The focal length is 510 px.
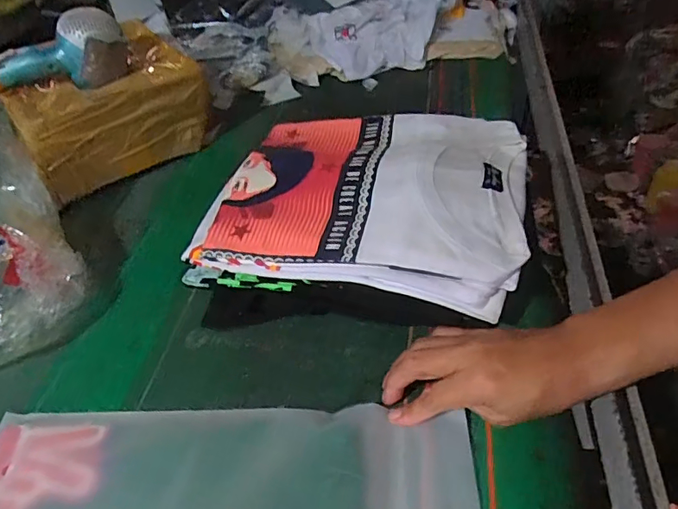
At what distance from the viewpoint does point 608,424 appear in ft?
1.198

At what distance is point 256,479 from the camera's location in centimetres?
35.5

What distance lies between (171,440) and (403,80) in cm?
63.7

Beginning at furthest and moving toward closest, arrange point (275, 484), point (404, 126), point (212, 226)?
point (404, 126) > point (212, 226) > point (275, 484)

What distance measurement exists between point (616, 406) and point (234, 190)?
36.5cm

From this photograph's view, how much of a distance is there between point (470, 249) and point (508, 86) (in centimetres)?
57.5

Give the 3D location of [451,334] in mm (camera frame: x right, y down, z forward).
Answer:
(88, 62, 393)

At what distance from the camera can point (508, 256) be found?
1.267 ft

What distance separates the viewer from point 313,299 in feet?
1.448

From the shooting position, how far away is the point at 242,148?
725 millimetres

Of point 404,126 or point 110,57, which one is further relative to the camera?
point 110,57

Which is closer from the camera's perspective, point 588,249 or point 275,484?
point 275,484

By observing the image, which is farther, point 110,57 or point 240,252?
point 110,57

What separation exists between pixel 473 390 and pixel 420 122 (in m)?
0.291

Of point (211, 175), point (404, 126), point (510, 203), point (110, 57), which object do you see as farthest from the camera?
point (211, 175)

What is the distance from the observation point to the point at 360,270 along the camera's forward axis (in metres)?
0.405

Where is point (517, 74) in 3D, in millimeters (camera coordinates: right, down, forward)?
(301, -303, 845)

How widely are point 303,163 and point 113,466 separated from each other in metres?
0.299

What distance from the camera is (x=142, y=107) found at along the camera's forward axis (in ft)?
2.015

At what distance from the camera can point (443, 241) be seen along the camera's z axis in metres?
0.395

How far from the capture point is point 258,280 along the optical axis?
447 millimetres

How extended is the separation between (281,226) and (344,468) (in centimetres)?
20.4

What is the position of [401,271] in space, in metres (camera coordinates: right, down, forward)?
(0.049, 0.013, 0.397)
